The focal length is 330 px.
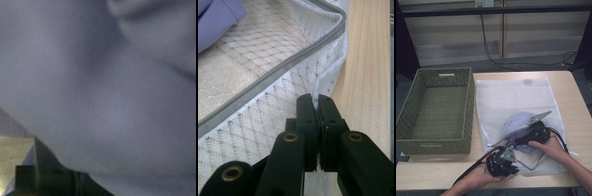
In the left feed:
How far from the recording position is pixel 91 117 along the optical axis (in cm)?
6.1

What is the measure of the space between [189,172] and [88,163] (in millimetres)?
18

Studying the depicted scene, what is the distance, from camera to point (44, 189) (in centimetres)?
7.8

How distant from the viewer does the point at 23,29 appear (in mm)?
64

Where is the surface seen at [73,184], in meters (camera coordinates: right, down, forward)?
(-0.006, 0.021, 0.079)

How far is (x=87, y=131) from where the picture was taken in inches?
2.41

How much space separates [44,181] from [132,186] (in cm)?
2.3

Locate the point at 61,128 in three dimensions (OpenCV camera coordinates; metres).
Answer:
(-0.007, 0.006, 0.063)

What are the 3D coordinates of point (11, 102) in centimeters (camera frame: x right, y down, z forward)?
(-1.8, 0.1, 6.5)

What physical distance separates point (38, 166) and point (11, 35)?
33 millimetres

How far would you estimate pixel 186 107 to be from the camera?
0.196 feet

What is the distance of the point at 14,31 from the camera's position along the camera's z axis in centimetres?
6.4

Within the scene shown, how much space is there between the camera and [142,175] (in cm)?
6.3

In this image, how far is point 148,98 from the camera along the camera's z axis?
6.0 cm

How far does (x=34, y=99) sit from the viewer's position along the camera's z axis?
6.3 cm
